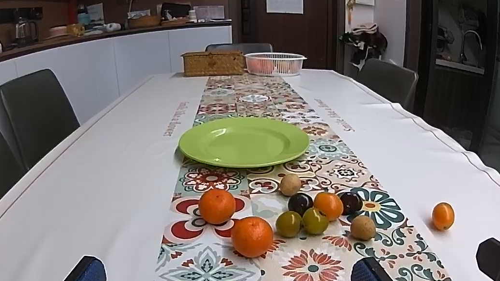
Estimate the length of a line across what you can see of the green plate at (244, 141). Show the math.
Actual span ~ 22.0 cm
Edge pixels: (178, 142), (309, 142)
Span in the image = 309 - 178 = 131 px
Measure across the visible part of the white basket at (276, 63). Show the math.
Actual span ~ 23.9 cm
Edge pixels: (245, 63), (302, 65)
Span in the image = sqrt((302 - 245)**2 + (65 - 63)**2) = 57 px
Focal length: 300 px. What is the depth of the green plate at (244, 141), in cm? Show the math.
Depth = focal length * actual span / span in the image = 300 * 22.0 / 131 = 50.4 cm
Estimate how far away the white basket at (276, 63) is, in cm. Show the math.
Depth = focal length * actual span / span in the image = 300 * 23.9 / 57 = 125.8 cm
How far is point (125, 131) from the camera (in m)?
0.630
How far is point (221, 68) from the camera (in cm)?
119.4
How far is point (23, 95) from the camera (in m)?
0.939
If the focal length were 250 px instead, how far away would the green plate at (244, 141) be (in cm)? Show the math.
Depth = focal length * actual span / span in the image = 250 * 22.0 / 131 = 42.0 cm
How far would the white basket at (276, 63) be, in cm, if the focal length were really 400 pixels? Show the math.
Depth = focal length * actual span / span in the image = 400 * 23.9 / 57 = 167.7 cm
